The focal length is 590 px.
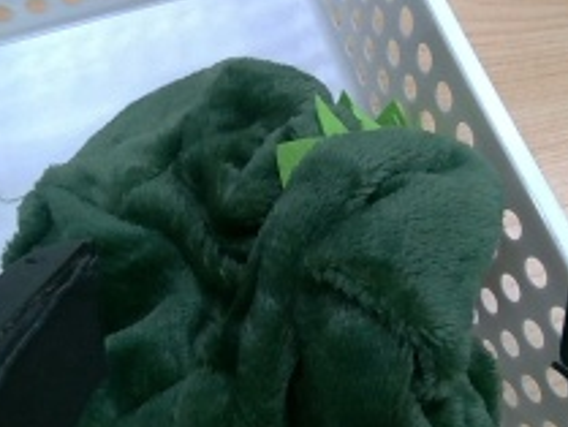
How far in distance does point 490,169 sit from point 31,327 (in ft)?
0.369

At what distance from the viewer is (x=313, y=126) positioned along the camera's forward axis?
0.485 feet

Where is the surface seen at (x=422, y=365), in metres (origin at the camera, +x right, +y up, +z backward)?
(0.029, -0.031, -0.121)

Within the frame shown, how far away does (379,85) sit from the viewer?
0.215 metres

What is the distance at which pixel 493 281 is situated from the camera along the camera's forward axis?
0.176 m

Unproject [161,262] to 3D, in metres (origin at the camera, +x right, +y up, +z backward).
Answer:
(-0.035, -0.014, -0.169)

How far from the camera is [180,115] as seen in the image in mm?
194

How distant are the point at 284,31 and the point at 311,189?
5.67 inches

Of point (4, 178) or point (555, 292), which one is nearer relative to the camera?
point (555, 292)

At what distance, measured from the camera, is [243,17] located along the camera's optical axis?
0.827 feet

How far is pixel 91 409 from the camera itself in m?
0.146

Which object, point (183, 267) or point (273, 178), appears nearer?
point (273, 178)

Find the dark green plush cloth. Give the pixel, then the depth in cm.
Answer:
(294,319), 12.0 cm

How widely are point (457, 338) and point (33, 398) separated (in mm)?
81

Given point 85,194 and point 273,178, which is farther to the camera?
point 85,194

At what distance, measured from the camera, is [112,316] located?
0.169m

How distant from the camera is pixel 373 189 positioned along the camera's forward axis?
127 mm

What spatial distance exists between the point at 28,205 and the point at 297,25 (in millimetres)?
134
